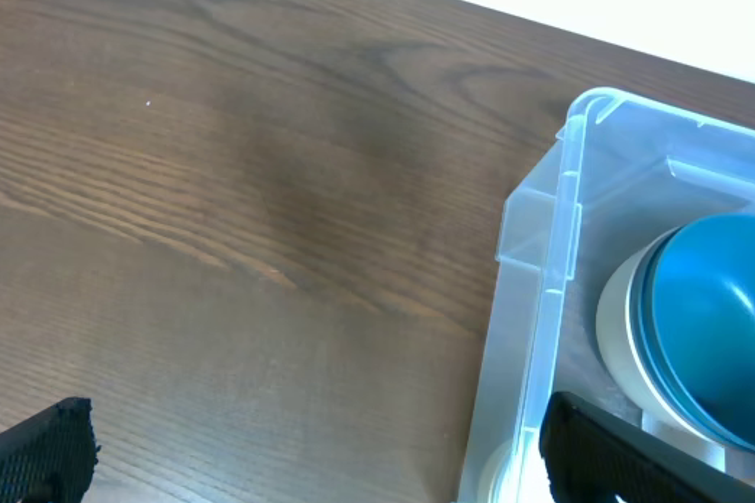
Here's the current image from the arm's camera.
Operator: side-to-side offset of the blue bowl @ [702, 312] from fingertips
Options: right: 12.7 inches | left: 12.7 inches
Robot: right: 12.7 inches
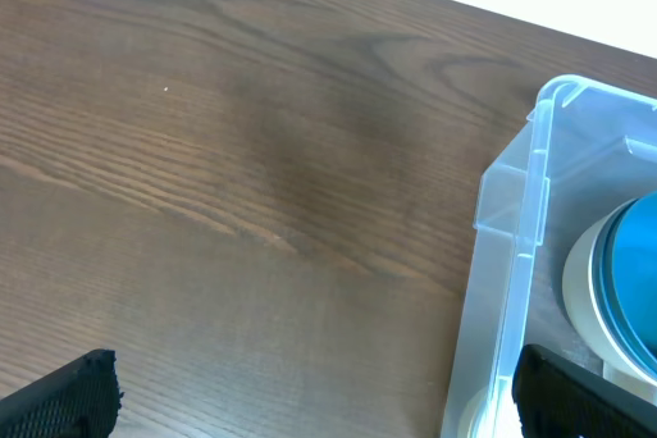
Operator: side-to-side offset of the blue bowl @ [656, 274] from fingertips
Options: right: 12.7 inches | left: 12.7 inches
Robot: right: 12.7 inches
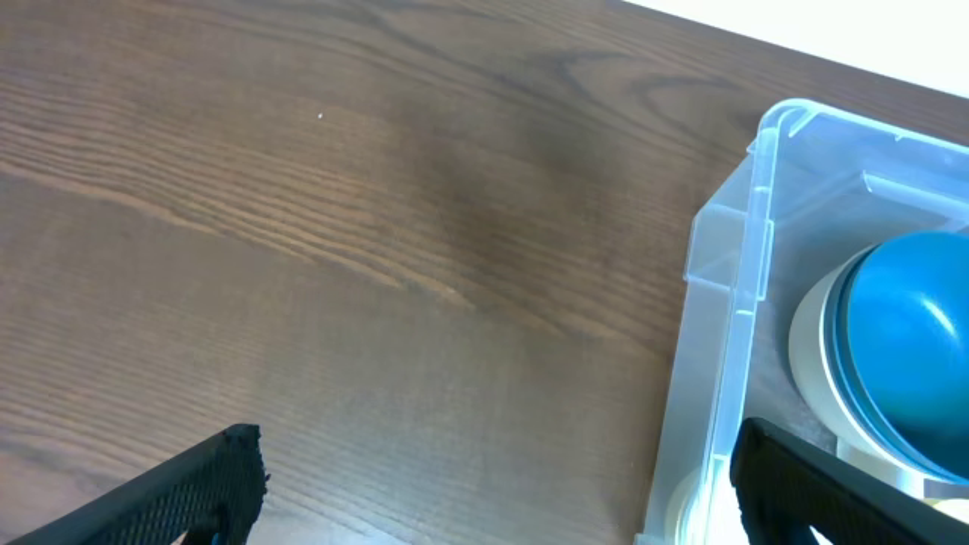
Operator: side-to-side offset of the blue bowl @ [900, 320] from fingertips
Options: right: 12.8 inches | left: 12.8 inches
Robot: right: 12.8 inches
